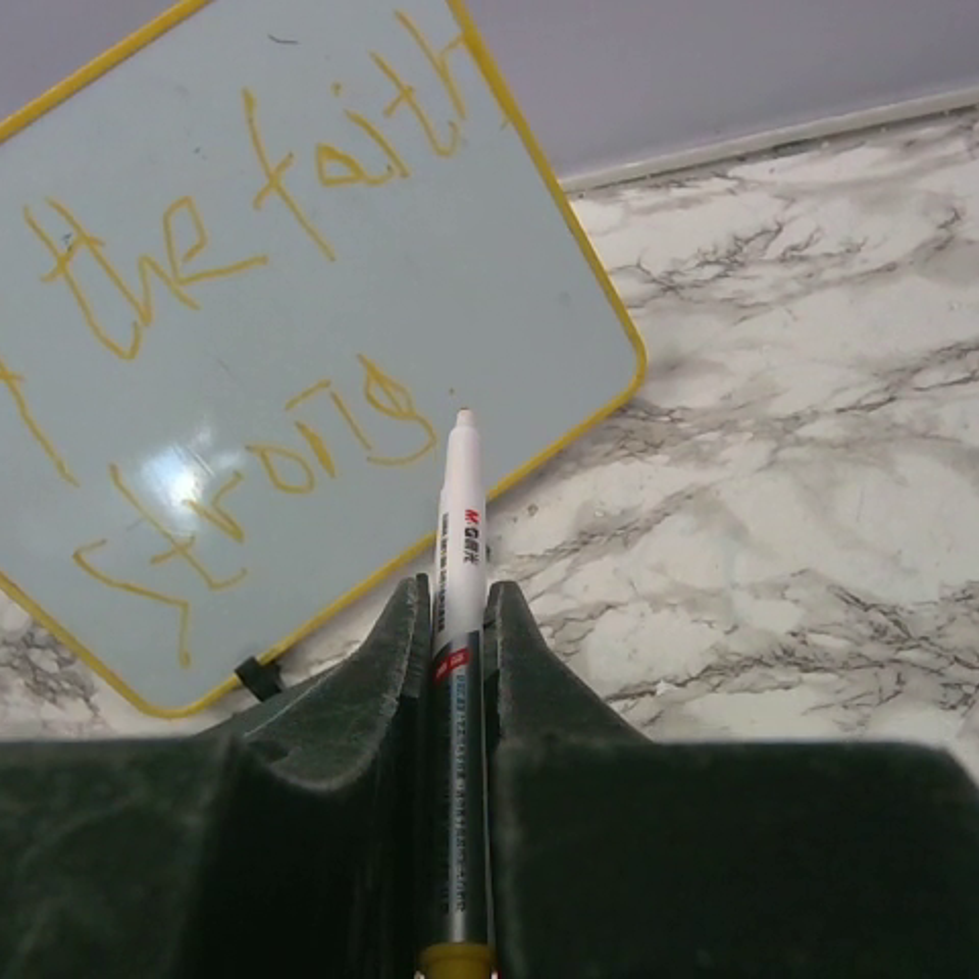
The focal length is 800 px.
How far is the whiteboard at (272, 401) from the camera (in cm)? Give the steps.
True size ~ 27.6 cm
Edge pixels: (59, 85), (388, 572)
Size in pixels = sqrt((388 - 59)**2 + (572 - 85)**2) = 588 px
Depth = focal length * true size / size in pixels = 800 * 27.6 / 588 = 37.6 cm
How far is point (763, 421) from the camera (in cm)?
44.5
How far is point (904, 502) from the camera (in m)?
0.389
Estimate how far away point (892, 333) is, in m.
0.447
